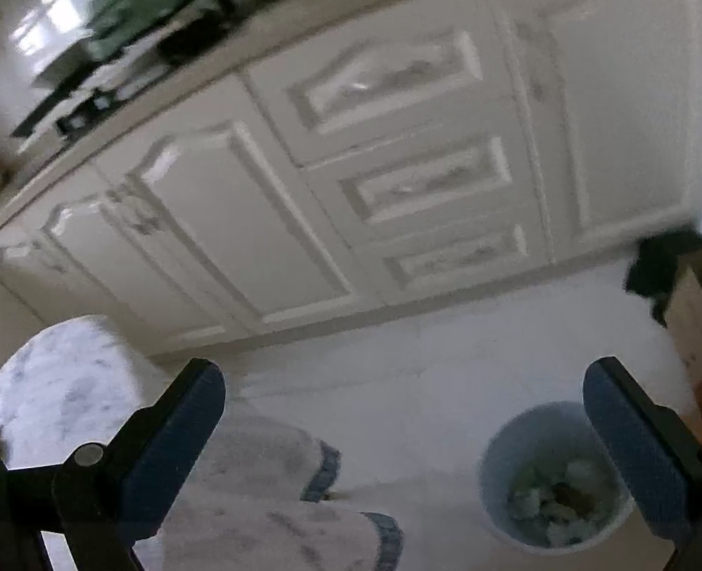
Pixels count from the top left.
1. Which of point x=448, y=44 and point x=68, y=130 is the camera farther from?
point x=68, y=130
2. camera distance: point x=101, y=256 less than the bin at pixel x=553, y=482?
nope
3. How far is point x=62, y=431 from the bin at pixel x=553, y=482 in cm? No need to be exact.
76 cm
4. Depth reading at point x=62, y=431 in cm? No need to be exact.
33 cm
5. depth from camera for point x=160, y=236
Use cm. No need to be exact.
93 cm
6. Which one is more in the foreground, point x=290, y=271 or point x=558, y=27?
point x=558, y=27
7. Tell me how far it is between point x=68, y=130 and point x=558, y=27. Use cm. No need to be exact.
115 cm
